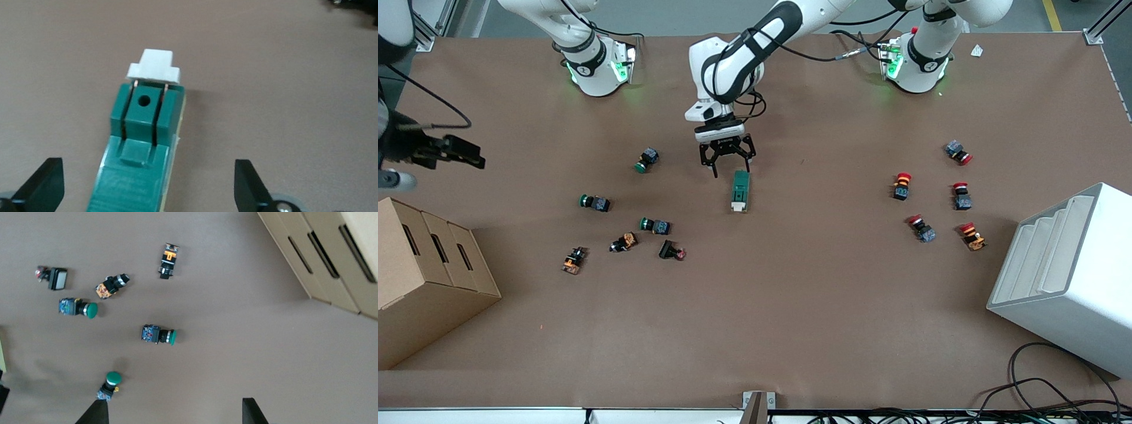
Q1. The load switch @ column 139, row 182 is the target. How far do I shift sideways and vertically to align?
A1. left 0.007 m; down 0.014 m

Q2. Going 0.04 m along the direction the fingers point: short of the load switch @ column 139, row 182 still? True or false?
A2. false

